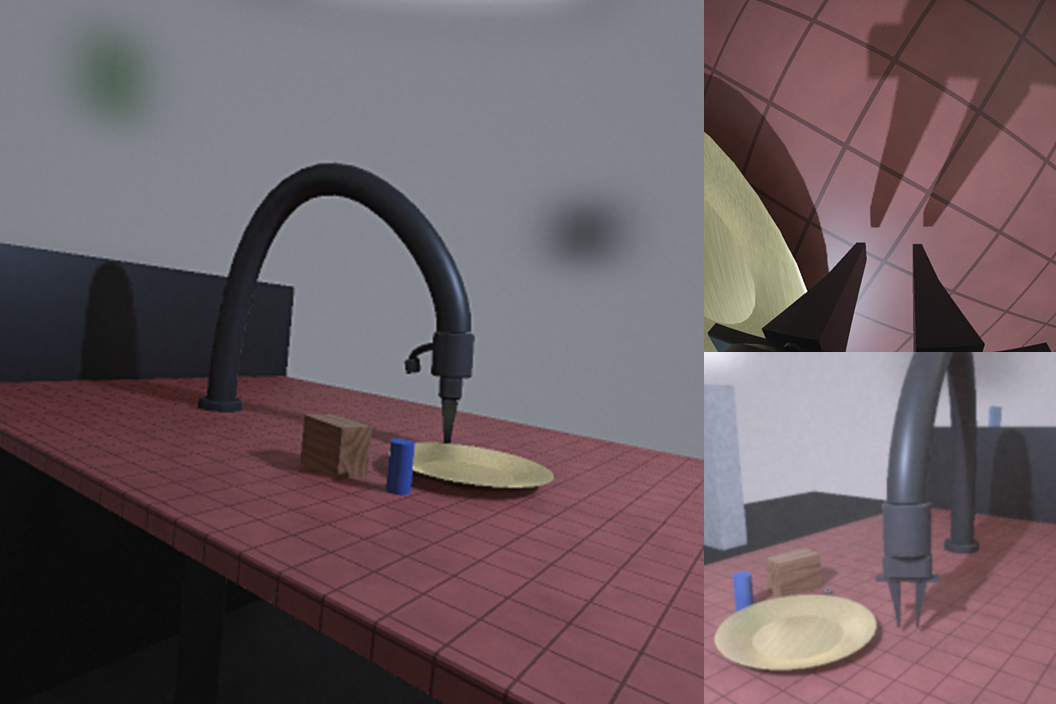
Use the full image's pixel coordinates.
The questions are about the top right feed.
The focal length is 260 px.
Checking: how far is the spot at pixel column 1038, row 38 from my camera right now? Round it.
Around 4 inches.

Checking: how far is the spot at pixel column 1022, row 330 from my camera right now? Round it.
Around 6 inches.

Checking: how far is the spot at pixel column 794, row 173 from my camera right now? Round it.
Around 5 inches.

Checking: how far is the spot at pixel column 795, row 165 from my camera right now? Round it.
Around 5 inches.

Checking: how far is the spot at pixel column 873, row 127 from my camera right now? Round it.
Around 5 inches.

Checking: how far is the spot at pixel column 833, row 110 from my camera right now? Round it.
Around 5 inches.

